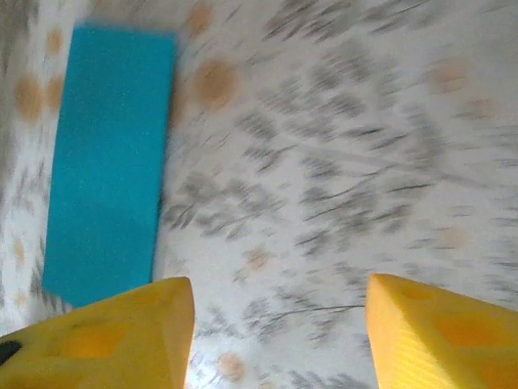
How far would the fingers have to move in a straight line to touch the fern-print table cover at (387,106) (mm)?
108 millimetres.
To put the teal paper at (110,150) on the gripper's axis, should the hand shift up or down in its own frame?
Down.
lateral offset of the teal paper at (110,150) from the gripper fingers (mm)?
Left by 110 millimetres.
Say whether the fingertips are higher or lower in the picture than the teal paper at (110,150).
Lower.
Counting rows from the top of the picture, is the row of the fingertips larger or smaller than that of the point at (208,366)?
Smaller.
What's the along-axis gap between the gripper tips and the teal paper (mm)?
171 millimetres.
